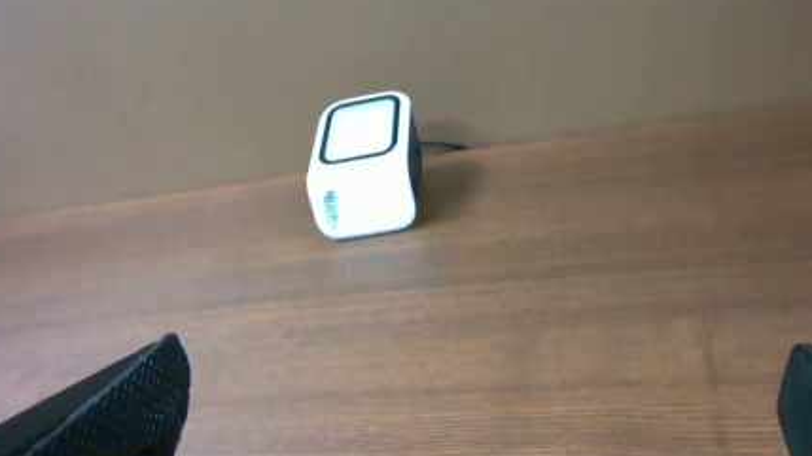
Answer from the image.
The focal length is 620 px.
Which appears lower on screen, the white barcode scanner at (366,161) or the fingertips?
The fingertips.
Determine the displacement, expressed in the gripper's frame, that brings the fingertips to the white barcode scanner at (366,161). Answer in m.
0.102 meters left, then 0.153 meters down, then 0.391 meters forward.
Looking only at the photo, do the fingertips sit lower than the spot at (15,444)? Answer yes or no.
No.
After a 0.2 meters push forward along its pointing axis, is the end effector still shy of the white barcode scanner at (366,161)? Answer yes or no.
Yes.
